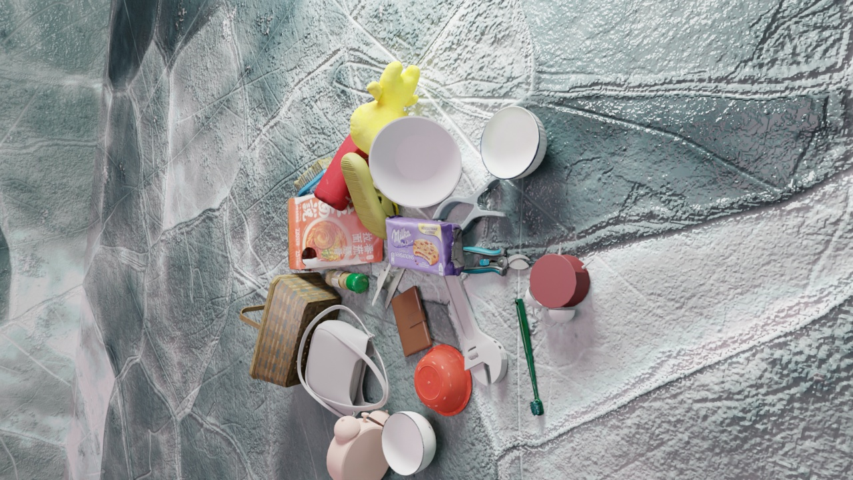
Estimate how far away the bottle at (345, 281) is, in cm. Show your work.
Edges: (323, 276), (368, 283)
Actual span ≈ 9.9 cm
Apparent span = √((368 - 323)² + (283 - 276)²) = 46 px
Focal length ≈ 610 px
Distance = focal length · actual span / apparent span = 610 · 9.9 / 46 = 131.3 cm
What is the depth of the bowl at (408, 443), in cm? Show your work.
Edges: (408, 411), (408, 475)
Actual span ≈ 12.0 cm
Apparent span = 475 - 411 = 64 px
Distance = focal length · actual span / apparent span = 610 · 12.0 / 64 = 114.4 cm
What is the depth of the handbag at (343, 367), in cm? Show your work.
Edges: (341, 305), (341, 417)
Actual span ≈ 23.2 cm
Apparent span = 417 - 305 = 112 px
Distance = focal length · actual span / apparent span = 610 · 23.2 / 112 = 126.4 cm
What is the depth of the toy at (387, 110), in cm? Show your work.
Edges: (418, 67), (351, 137)
Actual span ≈ 18.7 cm
Apparent span = √((418 - 351)² + (137 - 67)²) = 97 px
Distance = focal length · actual span / apparent span = 610 · 18.7 / 97 = 117.6 cm
